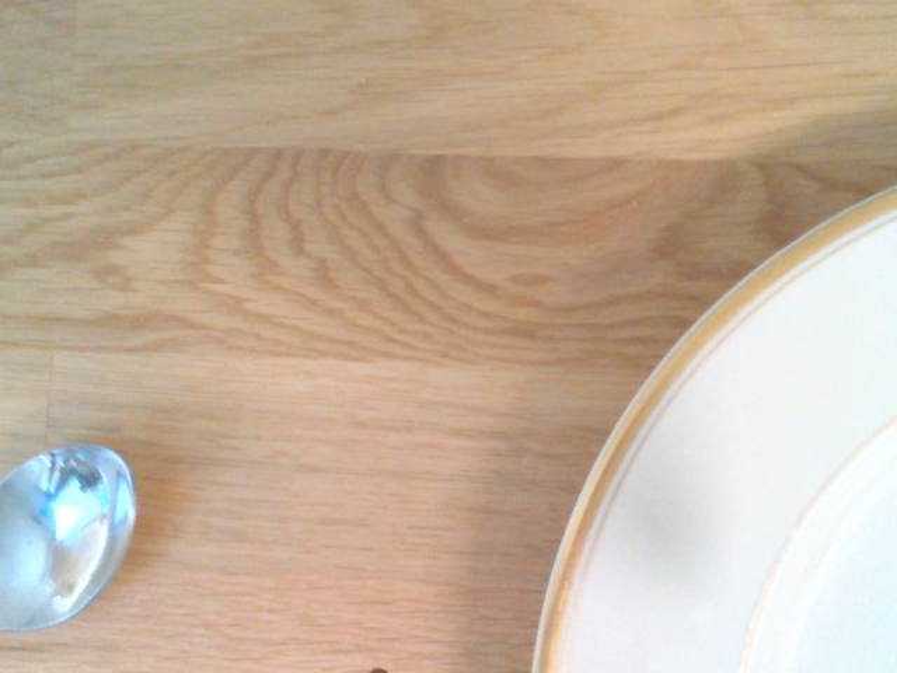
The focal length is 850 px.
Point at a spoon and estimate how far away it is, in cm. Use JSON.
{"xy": [59, 533], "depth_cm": 18.3}
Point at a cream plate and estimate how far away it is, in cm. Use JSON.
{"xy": [729, 519], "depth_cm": 17.5}
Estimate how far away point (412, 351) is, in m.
0.198
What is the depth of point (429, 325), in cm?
19.8
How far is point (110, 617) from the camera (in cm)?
19.4
